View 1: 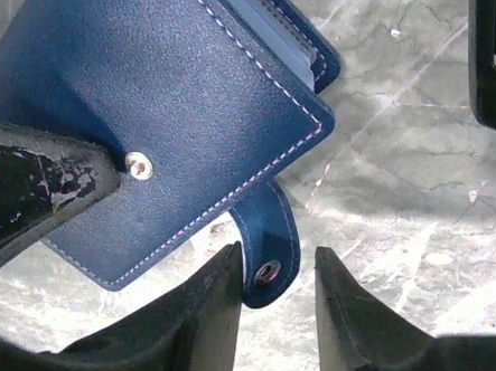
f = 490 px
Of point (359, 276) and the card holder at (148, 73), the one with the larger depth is point (359, 276).
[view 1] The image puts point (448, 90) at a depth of 13.2 cm.
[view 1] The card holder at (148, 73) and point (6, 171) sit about 4.0 cm from each other.
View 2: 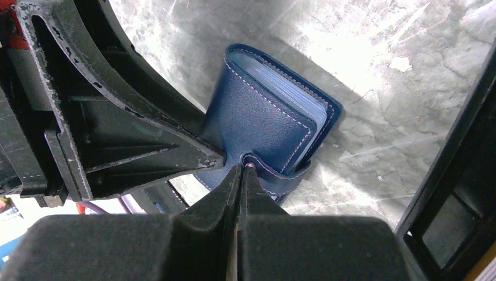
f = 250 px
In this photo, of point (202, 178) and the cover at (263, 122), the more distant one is point (202, 178).
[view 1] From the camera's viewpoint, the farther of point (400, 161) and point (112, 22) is point (400, 161).
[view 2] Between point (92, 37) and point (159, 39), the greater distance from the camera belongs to point (159, 39).
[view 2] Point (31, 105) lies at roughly 10.3 cm from the camera.
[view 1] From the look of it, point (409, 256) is 16.8 cm from the camera.
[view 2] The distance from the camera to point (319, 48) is 13.1 cm.
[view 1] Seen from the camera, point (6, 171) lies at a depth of 11.8 cm.
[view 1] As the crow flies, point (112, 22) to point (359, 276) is 12.0 cm.
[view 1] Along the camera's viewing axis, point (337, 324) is 8.3 cm out.
